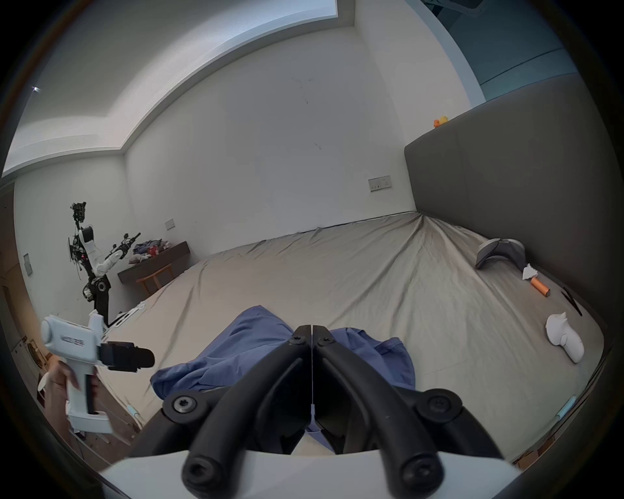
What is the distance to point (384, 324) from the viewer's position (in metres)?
0.361

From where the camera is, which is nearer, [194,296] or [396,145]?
[194,296]

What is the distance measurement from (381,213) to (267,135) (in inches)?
43.84

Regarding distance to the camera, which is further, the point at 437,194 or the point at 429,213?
the point at 429,213

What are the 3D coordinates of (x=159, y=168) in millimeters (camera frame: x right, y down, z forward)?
(-1730, -919, 1485)

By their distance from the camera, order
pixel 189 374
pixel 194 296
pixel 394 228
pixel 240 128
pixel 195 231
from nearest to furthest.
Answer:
pixel 189 374 → pixel 194 296 → pixel 394 228 → pixel 240 128 → pixel 195 231

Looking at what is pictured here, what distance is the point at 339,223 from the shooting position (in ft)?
4.738

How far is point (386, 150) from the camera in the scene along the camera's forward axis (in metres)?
1.199

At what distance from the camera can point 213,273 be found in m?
1.080

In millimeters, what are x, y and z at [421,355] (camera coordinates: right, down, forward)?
(193, 187, 253)

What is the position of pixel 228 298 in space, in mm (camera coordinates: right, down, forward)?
(-341, 198, 691)

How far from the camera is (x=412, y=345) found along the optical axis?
28.3cm

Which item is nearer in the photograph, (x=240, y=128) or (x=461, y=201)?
(x=461, y=201)

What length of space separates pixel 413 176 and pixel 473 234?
70.9 centimetres

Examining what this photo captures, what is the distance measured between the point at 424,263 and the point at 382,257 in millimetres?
177

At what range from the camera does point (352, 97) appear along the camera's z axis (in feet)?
3.576

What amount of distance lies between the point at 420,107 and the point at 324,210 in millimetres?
1016

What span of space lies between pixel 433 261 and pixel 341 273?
32.5cm

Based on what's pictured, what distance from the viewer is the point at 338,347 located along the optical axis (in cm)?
8.1

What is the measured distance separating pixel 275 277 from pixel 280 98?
140.3 centimetres

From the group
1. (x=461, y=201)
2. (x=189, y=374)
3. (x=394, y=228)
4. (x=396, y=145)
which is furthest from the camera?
(x=396, y=145)

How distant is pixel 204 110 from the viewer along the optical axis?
48.60 inches

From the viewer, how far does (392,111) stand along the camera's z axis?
108.0 cm
